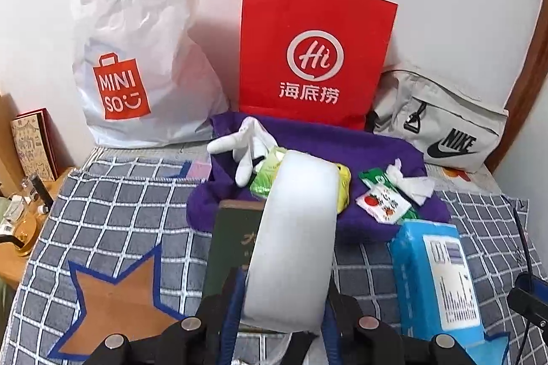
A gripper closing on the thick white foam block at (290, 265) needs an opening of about 3.2 centimeters.
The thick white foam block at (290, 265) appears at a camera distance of 10.0 centimeters.
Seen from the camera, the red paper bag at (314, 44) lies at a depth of 32.6 centimeters.
